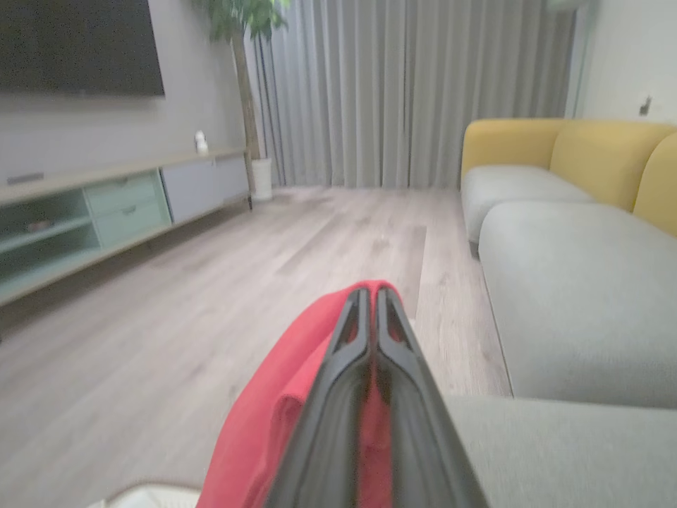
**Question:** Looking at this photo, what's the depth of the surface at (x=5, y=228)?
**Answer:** Somewhere near 147.9 centimeters.

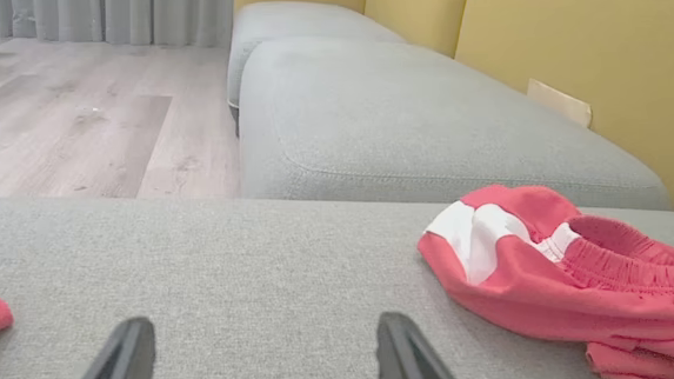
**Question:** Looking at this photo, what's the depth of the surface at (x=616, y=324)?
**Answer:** Somewhere near 29.9 centimeters.

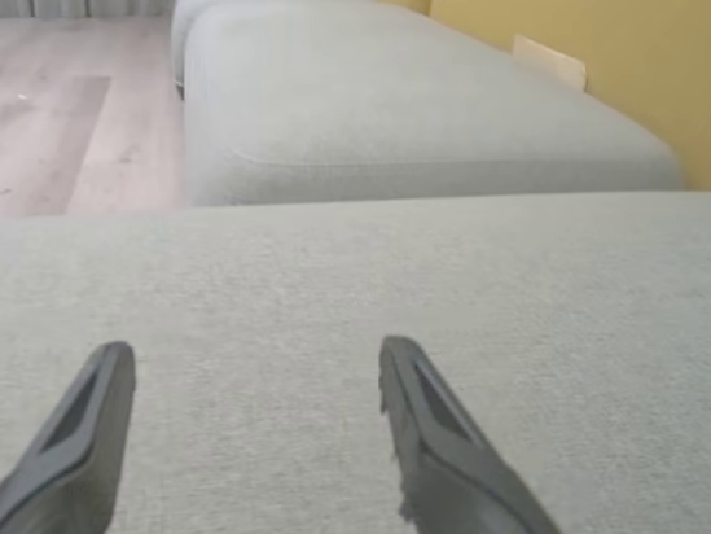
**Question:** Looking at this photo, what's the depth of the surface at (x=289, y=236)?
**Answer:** Somewhere near 40.9 centimeters.

